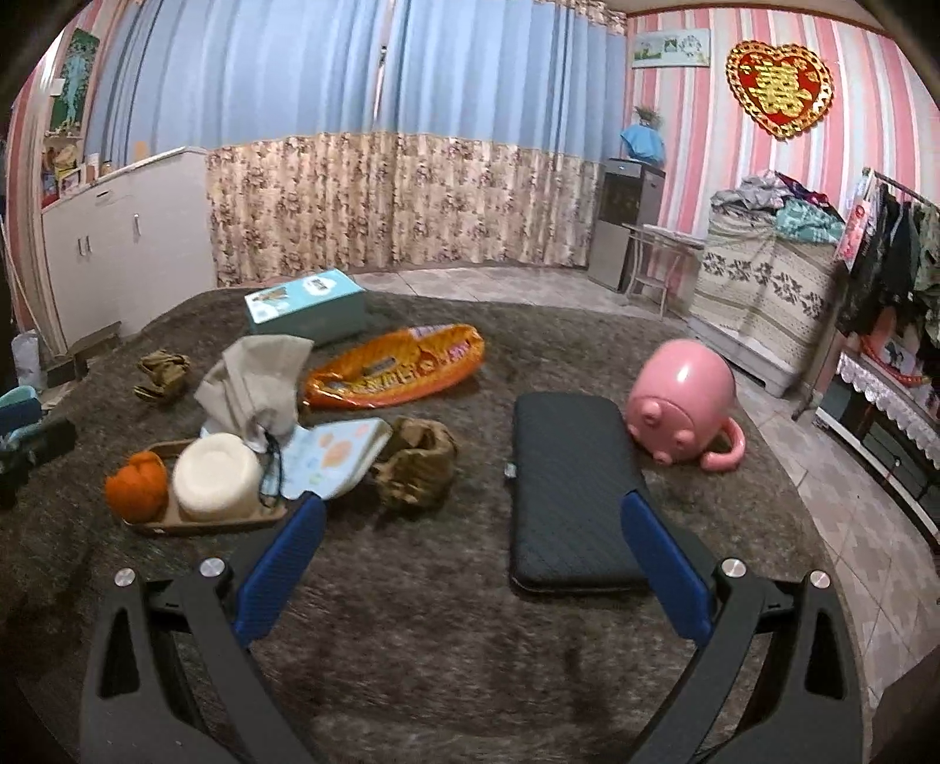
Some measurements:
Find which of the orange snack bag located at <406, 364> and the tray located at <171, 452> lies farther from the camera.
The orange snack bag.
How long is the orange snack bag located at <406, 364>, as best you can tell? I need it in cm. Round it.
Approx. 14 cm.
Which has the larger depth value, the grey-brown rug located at <403, 651> or the teal box located at <321, 308>?
The teal box.
